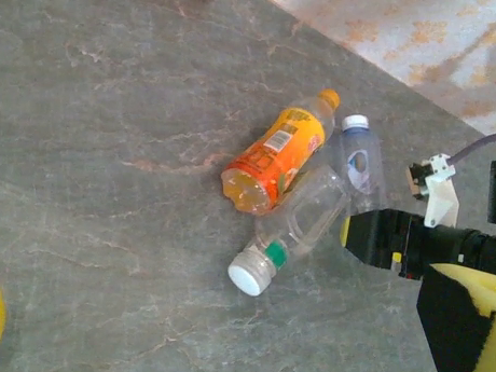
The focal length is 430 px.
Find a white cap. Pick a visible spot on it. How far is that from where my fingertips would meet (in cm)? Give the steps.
Where the fingertips would meet: pixel (209, 287), depth ≈ 9.4 cm
White cap: pixel (250, 270), depth ≈ 40.3 cm
Forward = object depth - fingertip depth = 40.3 - 9.4 = 30.9 cm
Right of the fingertips ≈ 4.3 cm
Down from the fingertips ≈ 9.8 cm
Straight-line distance = √(forward² + right² + down²) = √(30.9² + 4.3² + 9.8²) = 32.7 cm
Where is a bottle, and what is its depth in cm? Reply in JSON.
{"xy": [256, 180], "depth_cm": 41.8}
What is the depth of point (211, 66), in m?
0.52
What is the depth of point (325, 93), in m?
0.55
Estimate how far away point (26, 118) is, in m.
0.39
